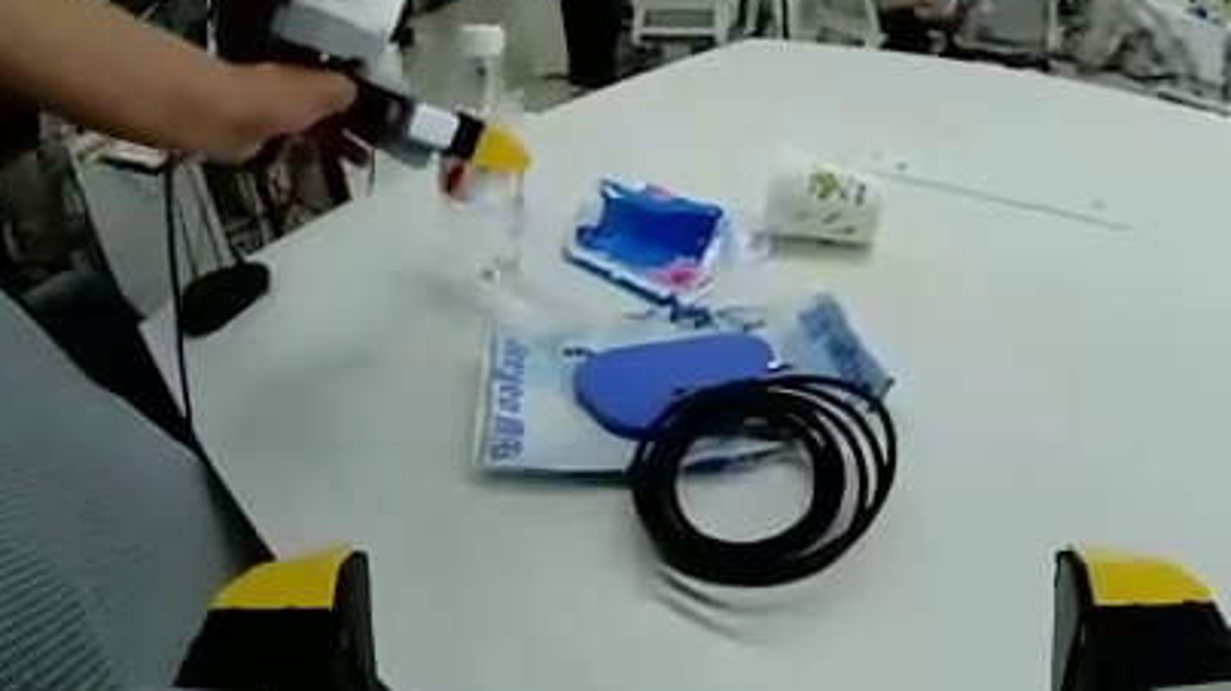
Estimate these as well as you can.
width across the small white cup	2.3 inches.
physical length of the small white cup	3.4 inches.
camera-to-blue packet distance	18.8 inches.
